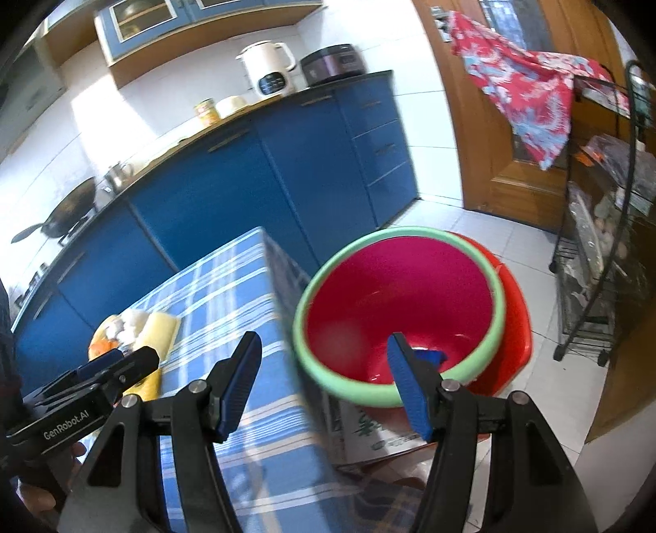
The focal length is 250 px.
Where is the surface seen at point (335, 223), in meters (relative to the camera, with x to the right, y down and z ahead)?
(0.038, -0.204, 1.067)

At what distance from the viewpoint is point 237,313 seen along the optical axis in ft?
1.035

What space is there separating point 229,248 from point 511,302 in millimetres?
494

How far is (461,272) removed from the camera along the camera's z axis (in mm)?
305

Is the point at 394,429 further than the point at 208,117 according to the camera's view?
No

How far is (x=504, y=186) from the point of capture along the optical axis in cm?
90.2

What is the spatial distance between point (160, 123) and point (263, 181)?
0.707 metres

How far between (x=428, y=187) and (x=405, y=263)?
3.755 ft

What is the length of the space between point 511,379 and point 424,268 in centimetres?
20.5

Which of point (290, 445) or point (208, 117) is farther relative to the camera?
point (208, 117)

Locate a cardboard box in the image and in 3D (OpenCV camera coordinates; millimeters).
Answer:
(368, 434), at (74, 283, 366)

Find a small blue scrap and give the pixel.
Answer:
(430,354)

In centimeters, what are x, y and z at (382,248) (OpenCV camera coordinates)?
(8.3, -3.3, 36.2)

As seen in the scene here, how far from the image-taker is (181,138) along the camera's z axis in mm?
956

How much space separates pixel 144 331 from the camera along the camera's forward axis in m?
0.296

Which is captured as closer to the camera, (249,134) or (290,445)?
(290,445)

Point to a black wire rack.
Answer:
[602,245]

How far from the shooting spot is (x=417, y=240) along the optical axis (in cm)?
33.7

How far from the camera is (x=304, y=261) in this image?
1029 mm

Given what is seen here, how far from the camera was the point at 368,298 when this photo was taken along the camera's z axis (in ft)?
1.311
